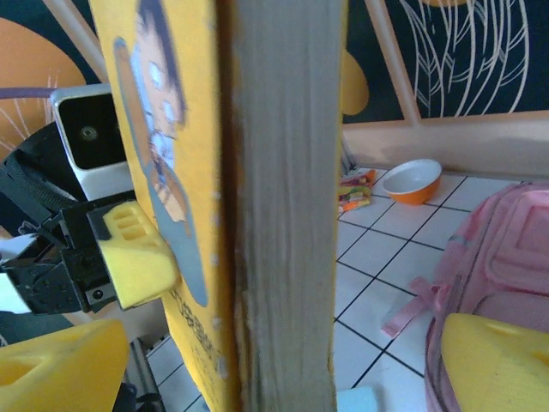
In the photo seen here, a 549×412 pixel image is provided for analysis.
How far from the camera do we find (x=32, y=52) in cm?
58.7

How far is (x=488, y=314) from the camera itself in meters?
0.37

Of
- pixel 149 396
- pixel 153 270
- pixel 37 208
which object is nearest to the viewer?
pixel 153 270

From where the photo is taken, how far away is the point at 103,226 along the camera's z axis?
167 millimetres

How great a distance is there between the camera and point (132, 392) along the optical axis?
1.716ft

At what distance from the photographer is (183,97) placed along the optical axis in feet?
0.23

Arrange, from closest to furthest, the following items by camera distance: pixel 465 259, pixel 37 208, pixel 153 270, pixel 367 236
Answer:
pixel 153 270
pixel 37 208
pixel 465 259
pixel 367 236

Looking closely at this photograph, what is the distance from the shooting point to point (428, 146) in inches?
29.60

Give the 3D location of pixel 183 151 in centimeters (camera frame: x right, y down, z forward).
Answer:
(-2.2, -1.4, 8.3)

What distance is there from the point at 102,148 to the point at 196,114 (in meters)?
0.15

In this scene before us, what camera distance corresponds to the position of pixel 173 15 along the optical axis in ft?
0.21

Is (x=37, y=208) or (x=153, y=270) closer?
(x=153, y=270)

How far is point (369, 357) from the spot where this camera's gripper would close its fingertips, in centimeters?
43.2

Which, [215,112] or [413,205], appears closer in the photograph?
[215,112]

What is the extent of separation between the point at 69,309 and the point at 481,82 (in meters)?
0.68

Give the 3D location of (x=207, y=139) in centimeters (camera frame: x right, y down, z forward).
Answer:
(-1.2, -1.3, 6.2)

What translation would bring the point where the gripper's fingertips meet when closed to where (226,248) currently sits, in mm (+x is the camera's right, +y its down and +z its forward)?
(-12, -27, -24)

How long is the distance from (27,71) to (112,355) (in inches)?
27.25

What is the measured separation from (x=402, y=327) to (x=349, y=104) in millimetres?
583

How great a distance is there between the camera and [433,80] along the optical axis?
25.51 inches

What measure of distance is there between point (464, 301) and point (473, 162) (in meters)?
0.39

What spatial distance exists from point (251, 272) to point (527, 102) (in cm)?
66.3

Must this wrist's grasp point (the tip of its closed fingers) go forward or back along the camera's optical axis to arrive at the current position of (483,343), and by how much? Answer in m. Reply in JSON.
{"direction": "back", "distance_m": 0.018}

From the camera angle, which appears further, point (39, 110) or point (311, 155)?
point (39, 110)

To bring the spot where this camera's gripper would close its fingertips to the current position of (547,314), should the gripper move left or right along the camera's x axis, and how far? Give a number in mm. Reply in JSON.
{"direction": "right", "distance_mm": 271}

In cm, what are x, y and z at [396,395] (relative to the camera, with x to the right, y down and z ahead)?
(15.0, 22.7, 41.1)

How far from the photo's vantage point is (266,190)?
61 millimetres
